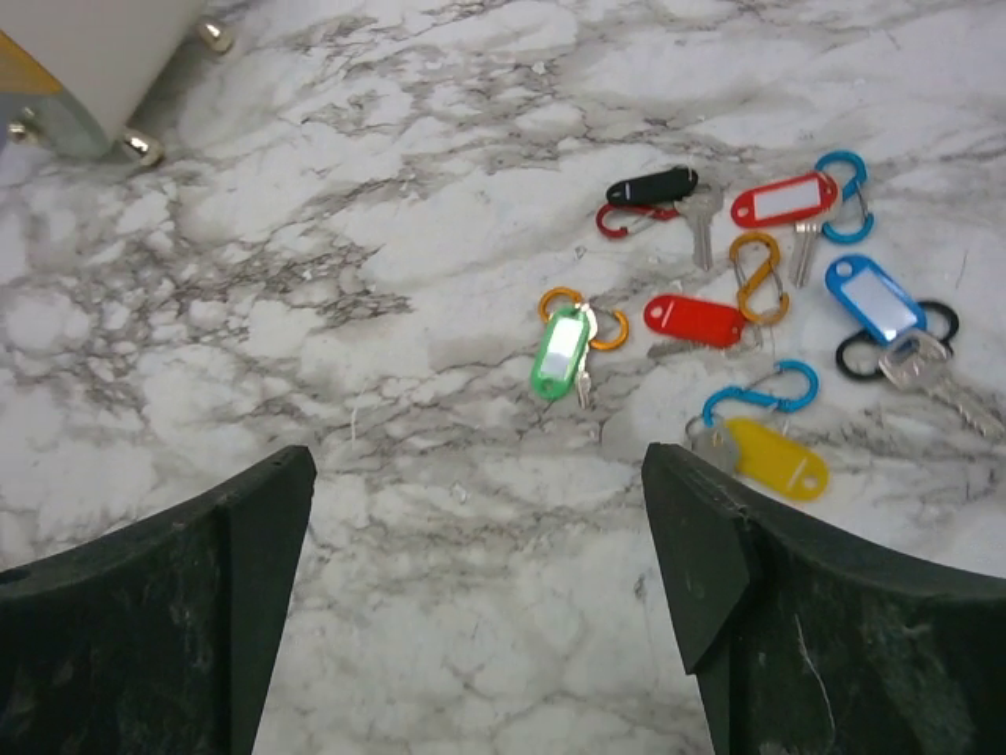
Q: How far away from the viewer does the blue carabiner @ x=774, y=401 sit?
A: roughly 270mm
Q: Would the yellow tag @ x=788, y=467 go between two walls 9mm apart?
A: no
Q: How far would I have to move to get from the black-tagged key @ x=665, y=187 to the yellow tag @ x=788, y=467 in a straight line?
A: roughly 158mm
Q: Confirm or deny: the red tag @ x=711, y=323 is wider than 10mm.
A: yes
Q: how long the yellow tag @ x=788, y=467 in real life
A: roughly 39mm
Q: The red tag @ x=711, y=323 — how long is it?
A: roughly 49mm
